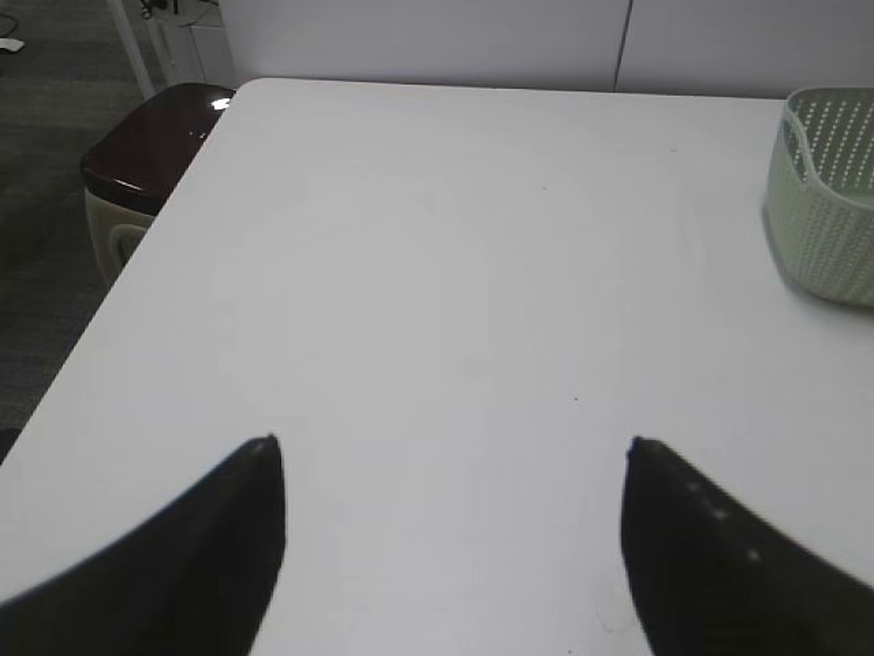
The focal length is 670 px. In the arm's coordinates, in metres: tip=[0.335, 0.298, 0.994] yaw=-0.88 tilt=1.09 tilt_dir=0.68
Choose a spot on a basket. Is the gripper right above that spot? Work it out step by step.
Basket: pixel (825, 190)
Going straight down, the gripper lands: below the picture
Error right in the picture: about 0.235 m
Error up in the picture: about 0.270 m
Picture right, in the arm's axes = (cos(yaw), sin(yaw)) = (cos(-0.88), sin(-0.88)) = (0.637, -0.771)
Picture up, in the arm's axes = (-sin(yaw), cos(yaw)) = (0.771, 0.637)
Move = error right * picture right + error up * picture up = 0.235 * (0.637, -0.771) + 0.270 * (0.771, 0.637) = (0.358, -0.009) m
New position = tip + move = (0.335, 0.298) + (0.358, -0.009) = (0.693, 0.289) m
Length of the move = sqrt(0.358^2 + (-0.009)^2) = 0.358 m
Lined up (within 0.02 m)? 0.358 >= 0.02, so no
